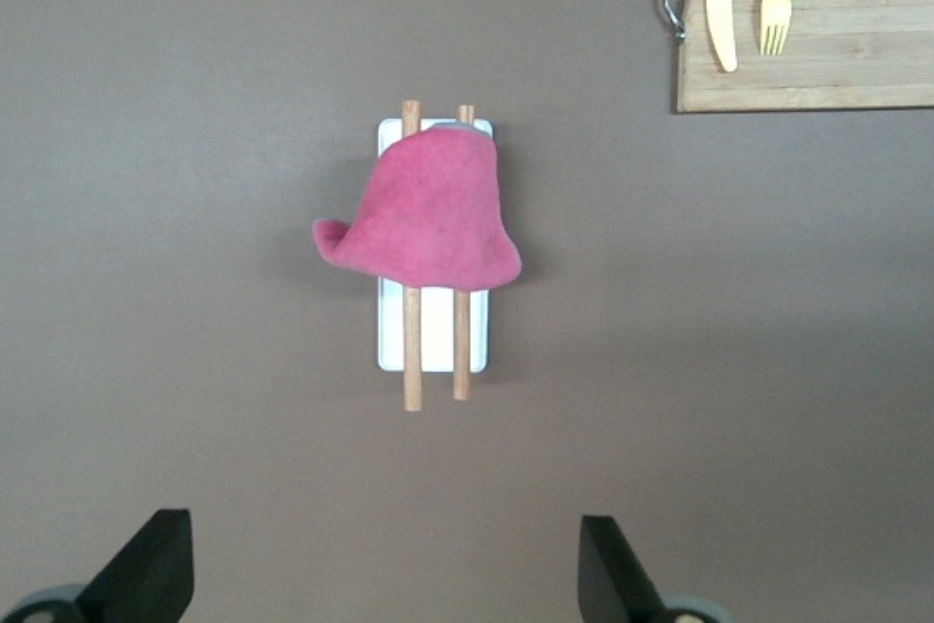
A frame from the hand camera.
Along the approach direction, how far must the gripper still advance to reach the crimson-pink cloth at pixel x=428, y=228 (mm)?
About 347 mm along the axis.
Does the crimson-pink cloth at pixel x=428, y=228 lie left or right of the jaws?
For the crimson-pink cloth at pixel x=428, y=228, it's right.
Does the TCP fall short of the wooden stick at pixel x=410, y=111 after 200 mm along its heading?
Yes.
